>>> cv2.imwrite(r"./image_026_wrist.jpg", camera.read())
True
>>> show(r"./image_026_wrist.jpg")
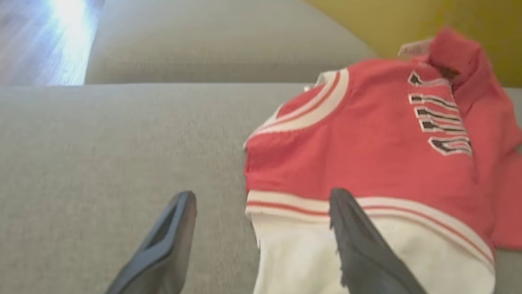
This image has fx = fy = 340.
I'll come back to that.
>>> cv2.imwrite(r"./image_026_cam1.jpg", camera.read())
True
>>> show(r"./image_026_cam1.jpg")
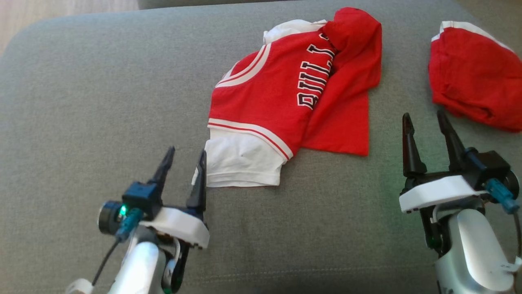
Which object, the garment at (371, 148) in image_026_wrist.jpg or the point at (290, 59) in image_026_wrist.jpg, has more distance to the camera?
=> point at (290, 59) in image_026_wrist.jpg
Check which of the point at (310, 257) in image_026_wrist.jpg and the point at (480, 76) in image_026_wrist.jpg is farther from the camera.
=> point at (480, 76) in image_026_wrist.jpg
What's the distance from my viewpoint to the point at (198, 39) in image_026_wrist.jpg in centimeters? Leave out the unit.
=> 58.8
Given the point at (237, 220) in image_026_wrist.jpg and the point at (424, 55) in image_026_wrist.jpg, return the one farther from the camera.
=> point at (424, 55) in image_026_wrist.jpg
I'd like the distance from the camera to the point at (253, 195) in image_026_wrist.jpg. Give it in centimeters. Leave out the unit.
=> 21.3
